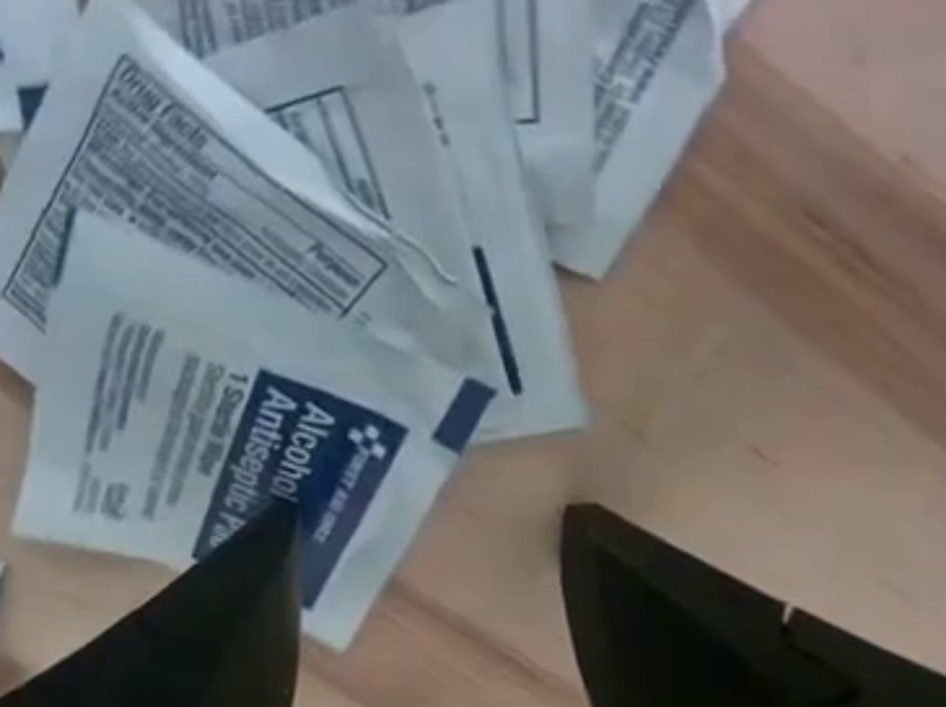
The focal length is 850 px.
In the wrist camera view, aligning the jaws with the packet seen at 226,444 takes a move of 2.9 centimetres left and 1.3 centimetres up.
